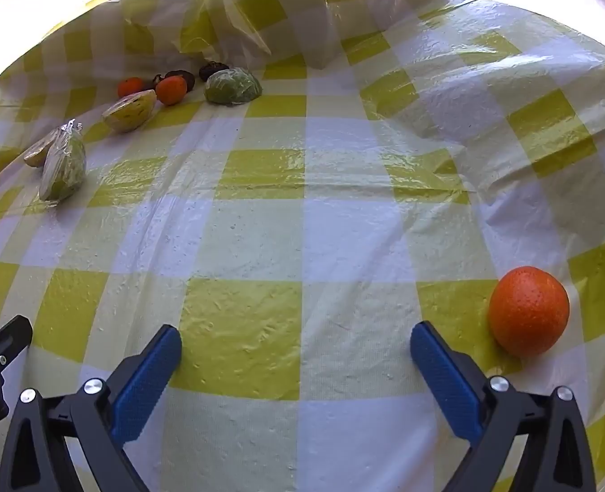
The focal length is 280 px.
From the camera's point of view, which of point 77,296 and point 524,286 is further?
point 77,296

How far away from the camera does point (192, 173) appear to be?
18.4cm

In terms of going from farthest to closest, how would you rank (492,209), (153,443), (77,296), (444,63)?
(444,63) → (492,209) → (77,296) → (153,443)

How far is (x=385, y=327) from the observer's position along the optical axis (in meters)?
0.12

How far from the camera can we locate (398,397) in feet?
0.32

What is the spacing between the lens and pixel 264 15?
0.896 feet

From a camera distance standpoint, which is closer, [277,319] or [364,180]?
[277,319]

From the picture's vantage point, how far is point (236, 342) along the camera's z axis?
0.372 feet

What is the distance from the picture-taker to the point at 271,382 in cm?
10.3

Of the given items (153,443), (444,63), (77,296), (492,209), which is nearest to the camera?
(153,443)

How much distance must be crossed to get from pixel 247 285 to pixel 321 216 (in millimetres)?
58

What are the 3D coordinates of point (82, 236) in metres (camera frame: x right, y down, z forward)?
(-0.154, -0.007, 0.149)

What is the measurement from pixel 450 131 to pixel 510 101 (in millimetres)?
60

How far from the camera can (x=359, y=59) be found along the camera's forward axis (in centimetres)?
27.4

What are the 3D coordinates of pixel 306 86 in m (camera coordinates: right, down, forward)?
(0.006, -0.185, 0.283)

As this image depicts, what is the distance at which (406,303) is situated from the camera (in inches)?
4.91

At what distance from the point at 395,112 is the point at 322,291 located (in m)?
0.19

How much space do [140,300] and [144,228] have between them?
51 mm

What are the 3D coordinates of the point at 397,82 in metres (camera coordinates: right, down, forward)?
(0.094, -0.160, 0.227)

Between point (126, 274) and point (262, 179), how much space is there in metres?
0.10

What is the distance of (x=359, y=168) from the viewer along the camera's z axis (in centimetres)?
18.5

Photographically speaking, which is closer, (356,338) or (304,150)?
(356,338)

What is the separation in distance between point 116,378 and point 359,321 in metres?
0.10
